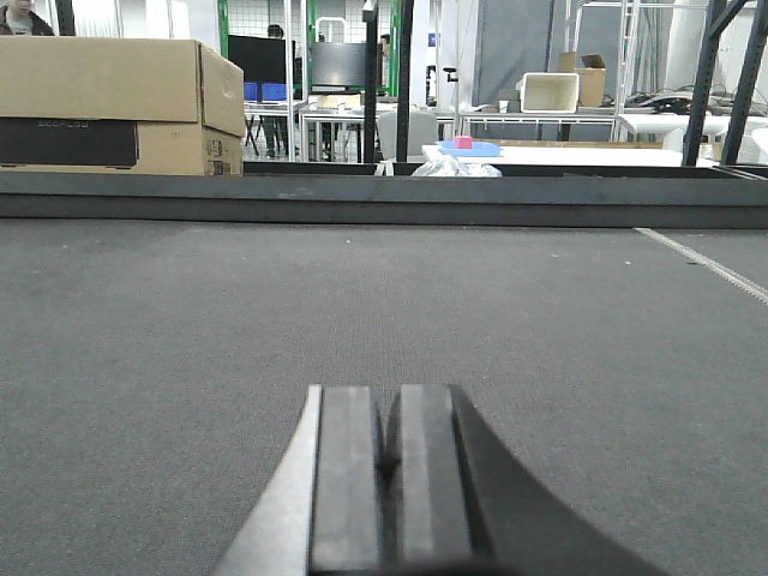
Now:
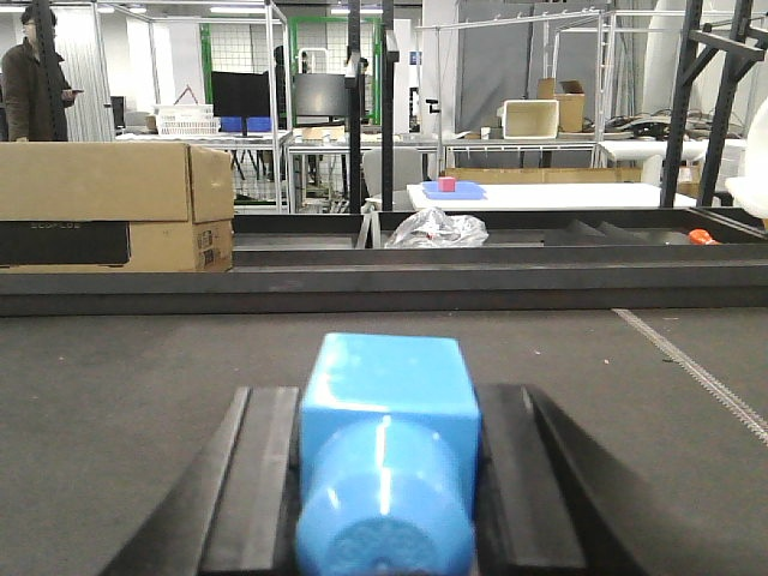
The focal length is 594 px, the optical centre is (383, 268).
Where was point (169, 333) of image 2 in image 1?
[176, 233]
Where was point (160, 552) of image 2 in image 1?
on the gripper
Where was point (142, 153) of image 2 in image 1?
[151, 48]
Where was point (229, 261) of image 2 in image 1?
[239, 175]
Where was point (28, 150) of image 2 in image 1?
[35, 44]
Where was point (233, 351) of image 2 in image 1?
[240, 246]
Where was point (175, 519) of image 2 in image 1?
on the gripper
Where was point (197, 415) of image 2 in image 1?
[201, 289]
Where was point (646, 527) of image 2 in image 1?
on the gripper
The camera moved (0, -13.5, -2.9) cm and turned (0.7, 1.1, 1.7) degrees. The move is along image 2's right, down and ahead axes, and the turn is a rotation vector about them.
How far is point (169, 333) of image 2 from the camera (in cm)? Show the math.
Same point in image 1: (176, 233)
Lens distortion: small
Corrected for the turn = (176, 233) rotated by (-0.7, -1.1, -1.7) degrees = (162, 246)
Disparity in y = 246 - 333 = -87 px
Pixels from centre = 246 - 268 = -22 px
Depth = (focal length * move down - pixels from centre * move ahead) / disparity = (594 * (-13.5) - (-22) * (-2.9)) / (-87) = (-8019 - 63.8) / (-87) = -8082.8 / (-87) = 92.9 cm
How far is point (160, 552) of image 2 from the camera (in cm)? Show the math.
Same point in image 1: it moves with the camera, so can't triangulate
Depth by eye ≈ 7.5 cm
